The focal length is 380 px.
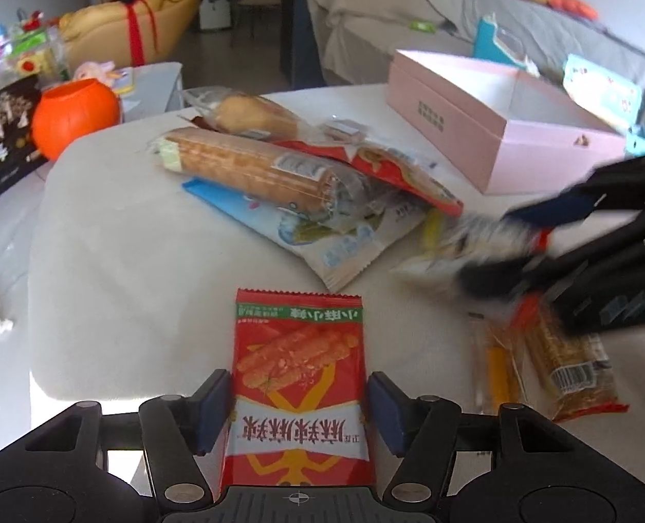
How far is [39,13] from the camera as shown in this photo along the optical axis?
84.52 inches

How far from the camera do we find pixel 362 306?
0.200 metres

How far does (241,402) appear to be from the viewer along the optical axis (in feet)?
0.439

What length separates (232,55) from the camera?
8.258ft

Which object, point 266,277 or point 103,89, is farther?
point 103,89

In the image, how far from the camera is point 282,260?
8.68 inches

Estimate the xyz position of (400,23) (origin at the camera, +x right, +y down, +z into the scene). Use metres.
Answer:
(0.362, -1.075, 1.473)

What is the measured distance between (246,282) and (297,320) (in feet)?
0.159

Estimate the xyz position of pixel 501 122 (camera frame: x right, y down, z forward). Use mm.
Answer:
(140, -110, 264)

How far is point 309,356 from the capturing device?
15.5 centimetres

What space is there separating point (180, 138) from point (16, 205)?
1.335 ft

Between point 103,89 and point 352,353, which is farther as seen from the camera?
point 103,89

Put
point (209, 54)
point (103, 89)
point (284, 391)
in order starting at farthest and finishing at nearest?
point (209, 54)
point (103, 89)
point (284, 391)

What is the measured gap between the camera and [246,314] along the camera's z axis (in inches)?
6.77

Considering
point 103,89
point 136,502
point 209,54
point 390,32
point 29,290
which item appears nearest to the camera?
point 136,502

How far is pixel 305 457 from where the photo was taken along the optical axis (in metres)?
0.120

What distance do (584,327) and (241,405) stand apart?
0.124 m

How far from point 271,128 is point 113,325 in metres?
0.188

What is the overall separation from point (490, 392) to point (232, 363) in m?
0.119

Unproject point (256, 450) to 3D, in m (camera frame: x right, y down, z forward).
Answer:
(-0.022, 0.065, 0.121)

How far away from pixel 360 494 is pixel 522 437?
4.7cm

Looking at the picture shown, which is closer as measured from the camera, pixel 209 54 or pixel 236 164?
pixel 236 164

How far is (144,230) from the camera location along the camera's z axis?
235mm
